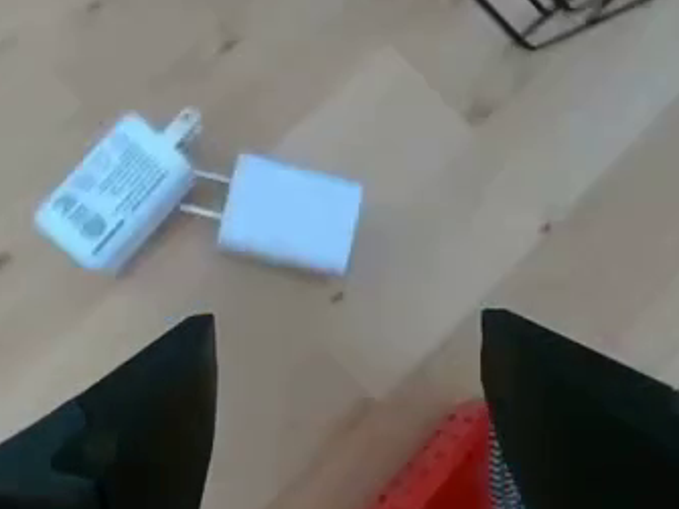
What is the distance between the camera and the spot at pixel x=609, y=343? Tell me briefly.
Somewhere near 10.3in.
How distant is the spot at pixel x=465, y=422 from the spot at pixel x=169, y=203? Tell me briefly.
5.0in or so.
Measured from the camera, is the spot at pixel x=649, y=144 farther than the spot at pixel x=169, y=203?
yes
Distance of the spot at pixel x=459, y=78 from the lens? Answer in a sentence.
It's about 10.2in away.
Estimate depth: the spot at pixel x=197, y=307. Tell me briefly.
9.2in.
